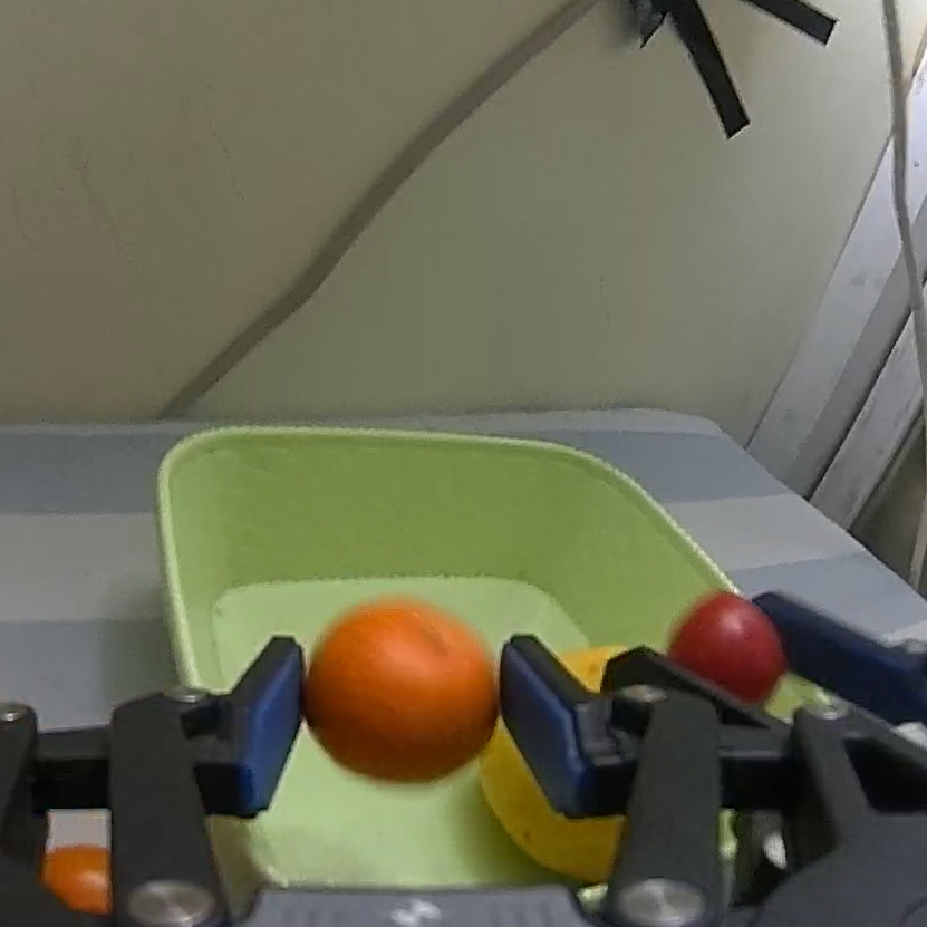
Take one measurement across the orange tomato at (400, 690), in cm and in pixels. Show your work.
Actual span ≈ 3.2 cm
Endpoints: (400, 599), (400, 781)
Span in the image = 781 - 599 = 182 px
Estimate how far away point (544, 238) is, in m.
0.405
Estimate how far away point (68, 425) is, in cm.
34.6
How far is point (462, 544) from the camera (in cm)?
30.6
